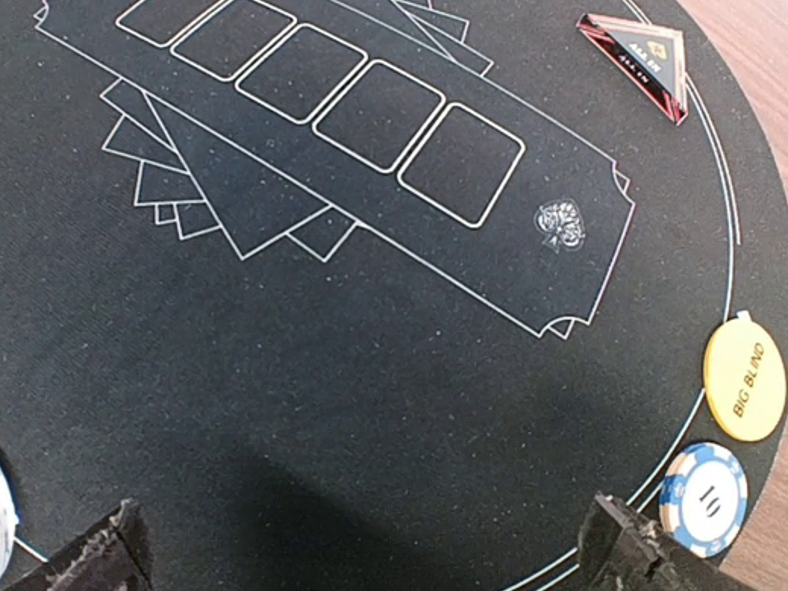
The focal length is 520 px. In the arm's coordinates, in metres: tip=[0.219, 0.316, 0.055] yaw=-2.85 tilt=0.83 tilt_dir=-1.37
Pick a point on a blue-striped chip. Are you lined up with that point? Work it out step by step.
Blue-striped chip: at (706, 485)
Spot straight below the gripper: (355, 523)
Gap right in the image: about 0.119 m
Gap up in the image: about -0.002 m
Image right, in the arm's axes = (cos(yaw), sin(yaw)) = (cos(-2.85), sin(-2.85)) = (-0.958, -0.287)
Image up, in the arm's axes = (-sin(yaw), cos(yaw)) = (0.287, -0.958)
Move = gap right * image right + gap up * image up = 0.119 * (-0.958, -0.287) + (-0.002) * (0.287, -0.958) = (-0.115, -0.032) m
New position = tip + move = (0.219, 0.316) + (-0.115, -0.032) = (0.104, 0.284) m
Distance to move = sqrt((-0.115)^2 + (-0.032)^2) = 0.119 m
Lined up (within 0.02 m)? 0.119 >= 0.02, so no
